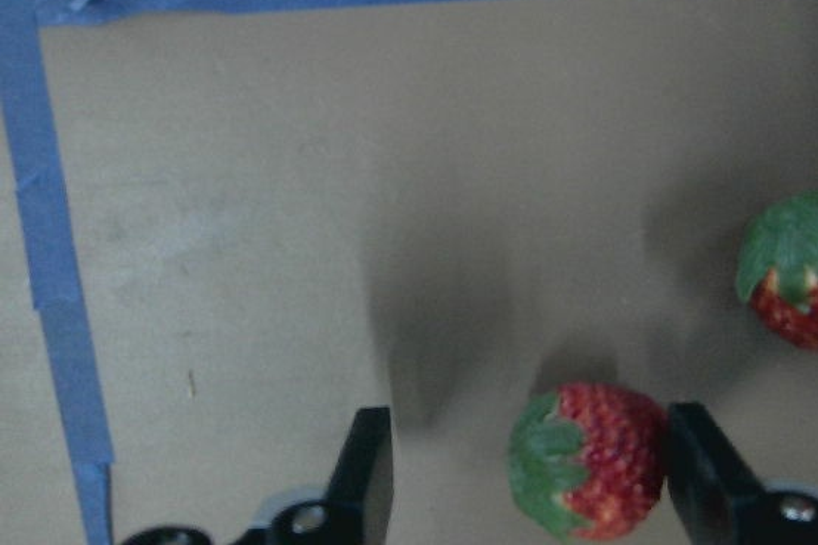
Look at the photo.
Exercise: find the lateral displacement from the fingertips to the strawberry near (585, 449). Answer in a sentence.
My estimate is 0.9cm right.
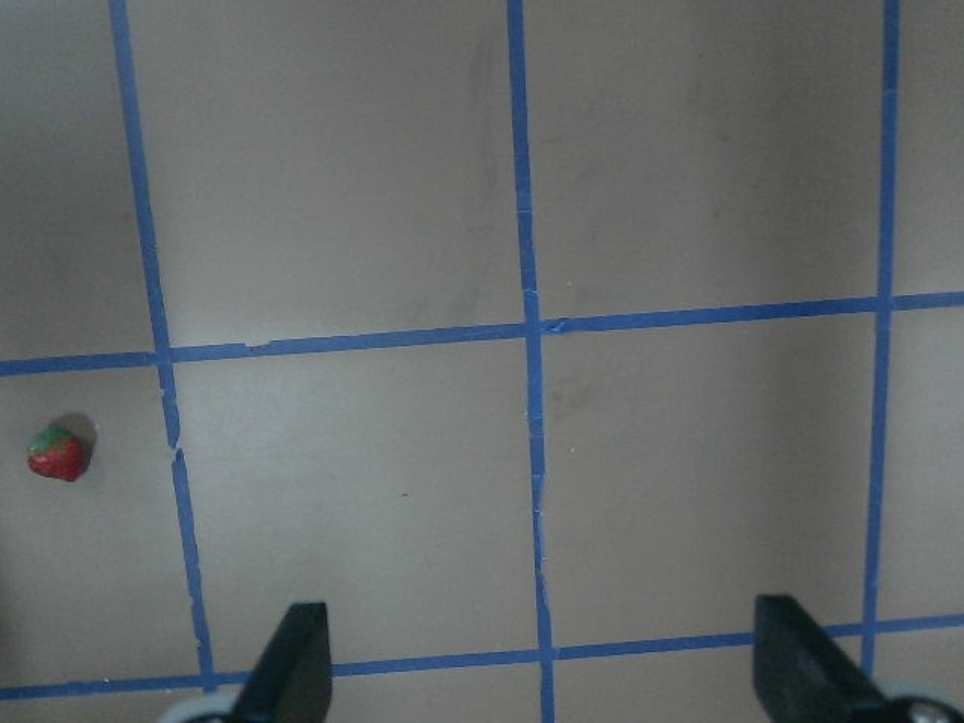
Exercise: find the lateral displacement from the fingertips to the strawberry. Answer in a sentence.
My estimate is 29.0cm left.
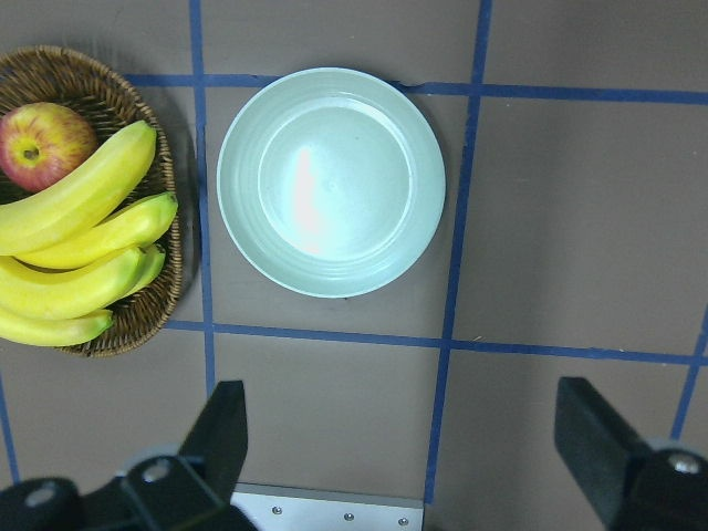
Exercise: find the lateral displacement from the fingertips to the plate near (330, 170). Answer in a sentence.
My estimate is 4.7cm left.
